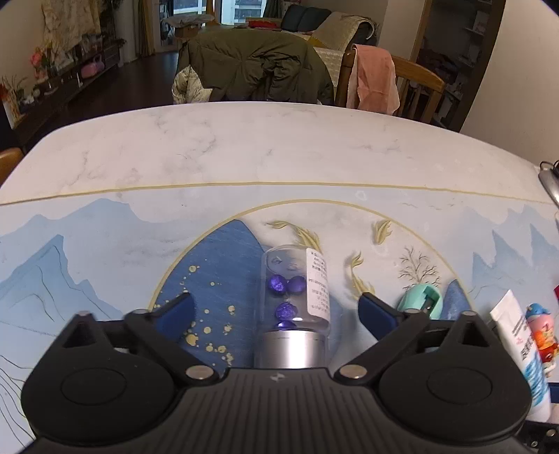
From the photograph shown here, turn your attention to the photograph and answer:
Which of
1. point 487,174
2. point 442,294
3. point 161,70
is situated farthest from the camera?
point 161,70

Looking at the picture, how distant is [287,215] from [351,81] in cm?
80.7

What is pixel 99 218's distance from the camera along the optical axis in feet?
0.62

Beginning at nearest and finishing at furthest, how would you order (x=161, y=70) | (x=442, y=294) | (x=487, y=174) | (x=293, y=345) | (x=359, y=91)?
(x=293, y=345) < (x=442, y=294) < (x=487, y=174) < (x=359, y=91) < (x=161, y=70)

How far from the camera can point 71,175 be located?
0.733ft

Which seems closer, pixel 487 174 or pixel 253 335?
pixel 253 335

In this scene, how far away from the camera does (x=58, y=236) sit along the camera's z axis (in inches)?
6.81

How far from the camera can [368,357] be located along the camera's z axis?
0.07 meters

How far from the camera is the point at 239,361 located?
13.6 cm

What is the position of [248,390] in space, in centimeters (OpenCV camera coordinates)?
(-0.7, 3.7, 5.4)

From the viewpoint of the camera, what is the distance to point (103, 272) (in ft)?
0.53

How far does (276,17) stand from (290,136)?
447.6cm

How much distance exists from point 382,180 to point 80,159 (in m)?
0.35

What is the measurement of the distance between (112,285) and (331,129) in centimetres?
29.6

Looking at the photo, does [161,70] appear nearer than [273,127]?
No

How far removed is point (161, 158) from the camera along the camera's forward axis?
246mm

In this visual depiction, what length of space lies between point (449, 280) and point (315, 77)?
2.893 feet

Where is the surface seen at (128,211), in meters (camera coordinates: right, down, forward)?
(-0.127, -0.018, 0.198)

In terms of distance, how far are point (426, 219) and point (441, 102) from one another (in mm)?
3285

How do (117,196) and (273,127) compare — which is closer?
(117,196)

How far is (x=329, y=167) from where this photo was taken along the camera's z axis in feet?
0.85

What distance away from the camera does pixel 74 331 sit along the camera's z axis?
0.07 m

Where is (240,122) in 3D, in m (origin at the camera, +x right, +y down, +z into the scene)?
(-0.045, -0.137, 0.303)
